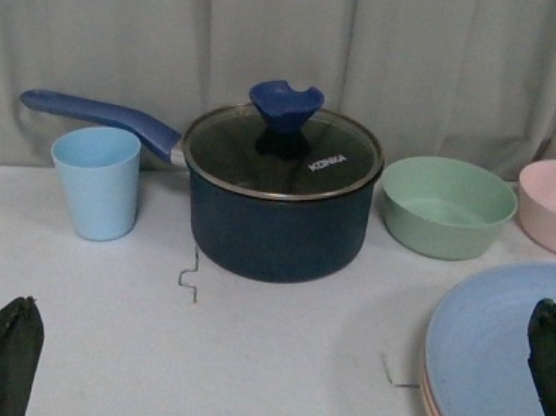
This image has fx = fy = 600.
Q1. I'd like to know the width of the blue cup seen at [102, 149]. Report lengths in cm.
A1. 6.5 cm

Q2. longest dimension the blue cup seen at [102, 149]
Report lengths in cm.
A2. 10.5 cm

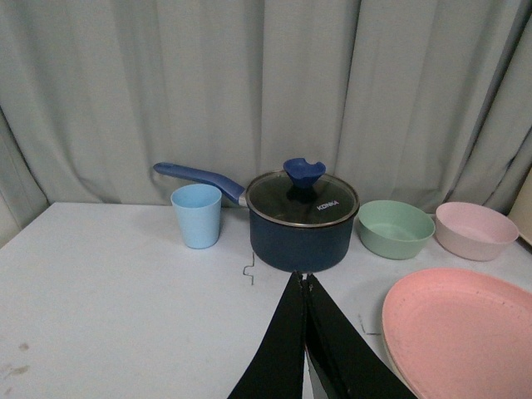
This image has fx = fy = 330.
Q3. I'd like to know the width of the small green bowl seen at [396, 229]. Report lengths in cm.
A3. 11.9 cm

